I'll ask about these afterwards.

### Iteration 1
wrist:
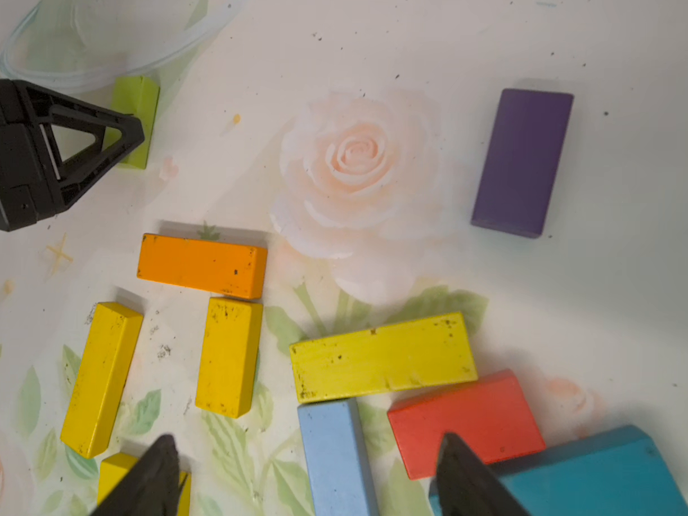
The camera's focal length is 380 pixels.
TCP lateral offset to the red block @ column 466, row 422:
Right 70 millimeters.
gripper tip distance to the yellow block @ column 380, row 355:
98 millimeters.
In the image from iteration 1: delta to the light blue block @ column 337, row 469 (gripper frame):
Right 14 millimeters, down 95 millimeters and forward 55 millimeters.

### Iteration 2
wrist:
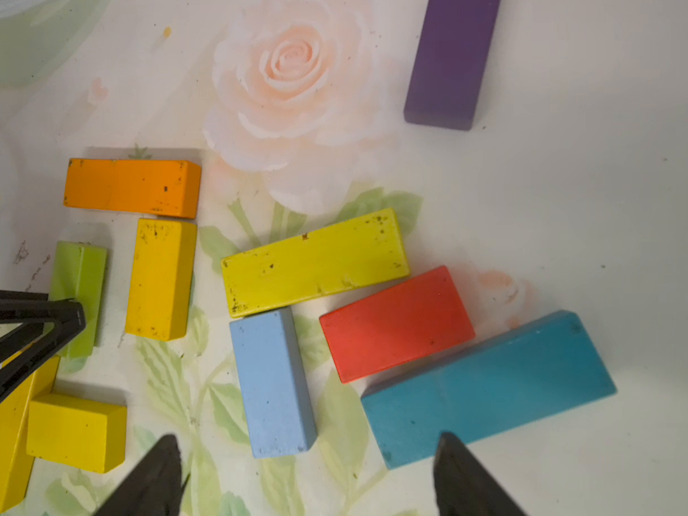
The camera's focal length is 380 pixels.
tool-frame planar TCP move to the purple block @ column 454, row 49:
Right 61 millimeters and up 80 millimeters.
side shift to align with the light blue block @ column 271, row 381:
Left 18 millimeters.

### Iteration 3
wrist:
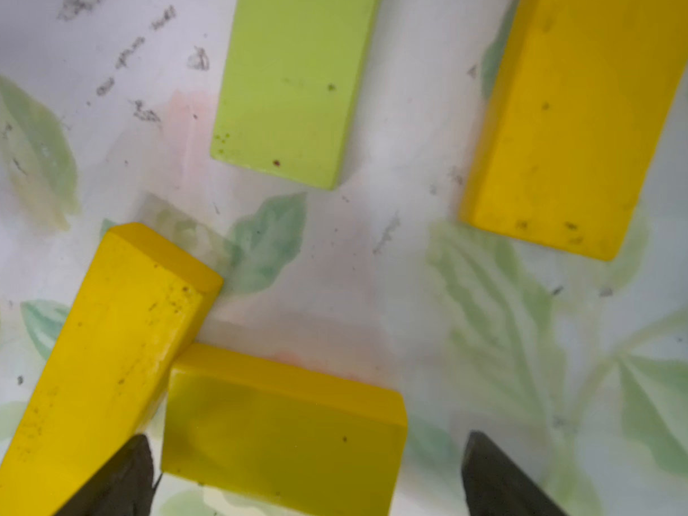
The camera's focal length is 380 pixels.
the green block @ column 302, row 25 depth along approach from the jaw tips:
27 millimeters.
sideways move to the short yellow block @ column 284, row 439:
Left 6 millimeters.
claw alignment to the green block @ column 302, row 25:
Left 2 millimeters and up 88 millimeters.

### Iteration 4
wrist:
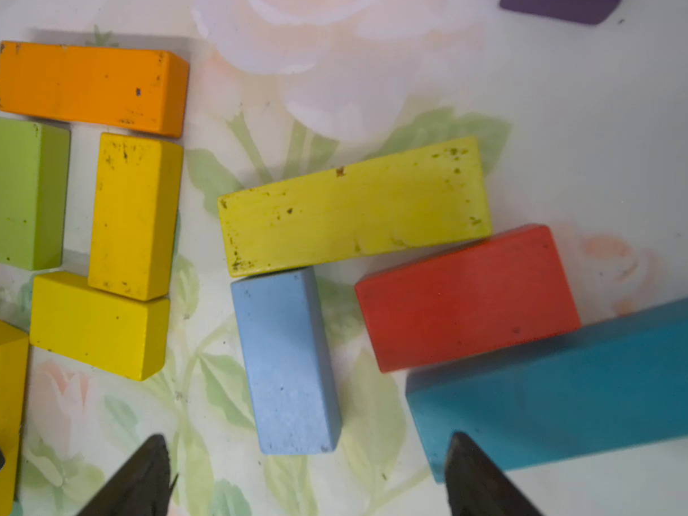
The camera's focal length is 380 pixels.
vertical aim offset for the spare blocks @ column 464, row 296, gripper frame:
Up 19 millimeters.
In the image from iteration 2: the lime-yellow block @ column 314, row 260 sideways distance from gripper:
Right 2 millimeters.
